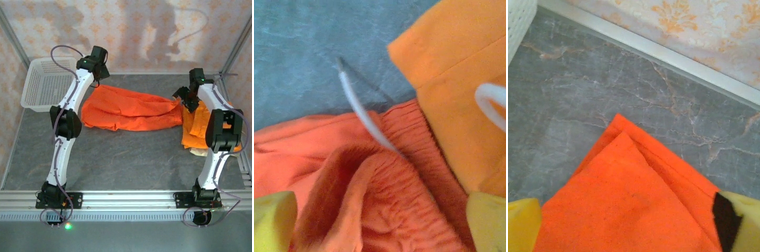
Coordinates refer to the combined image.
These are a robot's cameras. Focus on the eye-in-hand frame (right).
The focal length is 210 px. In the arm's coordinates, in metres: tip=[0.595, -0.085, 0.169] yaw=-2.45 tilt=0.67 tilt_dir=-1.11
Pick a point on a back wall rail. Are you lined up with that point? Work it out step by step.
Back wall rail: pixel (667, 50)
Where the gripper would land if lowered straight down: (604, 183)
Gap right in the picture ≈ 0.082 m
Gap up in the picture ≈ 0.170 m
Picture right, in the arm's axes = (cos(yaw), sin(yaw)) = (cos(-2.45), sin(-2.45)) = (-0.770, -0.638)
Picture up, in the arm's axes = (-sin(yaw), cos(yaw)) = (0.638, -0.770)
Move = gap right * picture right + gap up * picture up = 0.082 * (-0.770, -0.638) + 0.170 * (0.638, -0.770) = (0.045, -0.183) m
Target = tip + move = (0.595, -0.085) + (0.045, -0.183) = (0.640, -0.268) m
Length of the move = sqrt(0.045^2 + (-0.183)^2) = 0.188 m
Lined up (within 0.02 m)? 0.188 >= 0.02, so no
